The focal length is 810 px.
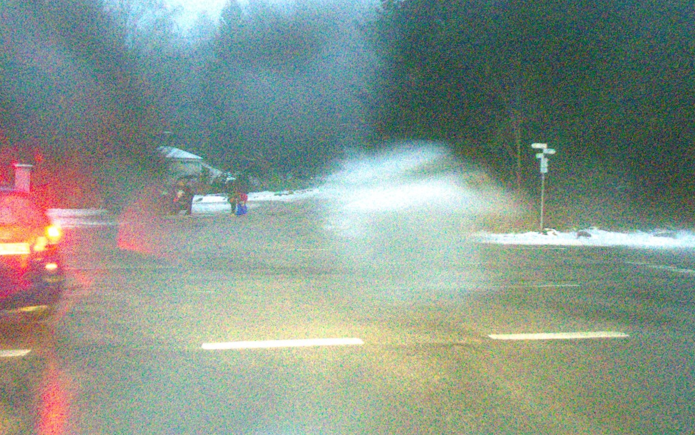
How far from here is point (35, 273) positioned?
7.83m

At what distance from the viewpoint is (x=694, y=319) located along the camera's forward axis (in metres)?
9.47

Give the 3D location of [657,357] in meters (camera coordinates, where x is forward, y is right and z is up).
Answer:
(7.41, 2.80, -1.20)

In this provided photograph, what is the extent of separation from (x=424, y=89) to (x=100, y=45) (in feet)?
50.5

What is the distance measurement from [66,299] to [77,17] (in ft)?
112

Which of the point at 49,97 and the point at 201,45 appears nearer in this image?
the point at 49,97

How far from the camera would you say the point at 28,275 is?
7.75 metres

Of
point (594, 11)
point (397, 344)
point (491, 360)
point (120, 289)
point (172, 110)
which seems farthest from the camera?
point (172, 110)

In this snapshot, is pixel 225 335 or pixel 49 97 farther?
pixel 49 97

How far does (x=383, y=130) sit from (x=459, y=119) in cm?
474

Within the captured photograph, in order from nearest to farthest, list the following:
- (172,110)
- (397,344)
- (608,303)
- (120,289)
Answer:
1. (397,344)
2. (608,303)
3. (120,289)
4. (172,110)

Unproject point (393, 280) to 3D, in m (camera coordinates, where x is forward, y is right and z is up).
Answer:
(12.92, 0.73, -0.94)

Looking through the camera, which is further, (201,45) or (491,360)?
(201,45)

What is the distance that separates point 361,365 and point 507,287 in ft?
17.2

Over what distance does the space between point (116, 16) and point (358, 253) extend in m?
26.4

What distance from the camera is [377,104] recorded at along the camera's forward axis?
4283cm

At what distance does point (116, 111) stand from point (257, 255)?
91.7 ft

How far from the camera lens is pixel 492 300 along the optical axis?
1082 centimetres

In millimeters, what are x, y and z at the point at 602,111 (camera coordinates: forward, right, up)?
(35269, 11093, 4415)

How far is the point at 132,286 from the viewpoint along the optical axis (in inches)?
464

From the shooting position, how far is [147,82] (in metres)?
44.1

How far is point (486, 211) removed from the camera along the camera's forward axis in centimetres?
2765

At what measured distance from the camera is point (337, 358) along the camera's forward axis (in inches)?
288
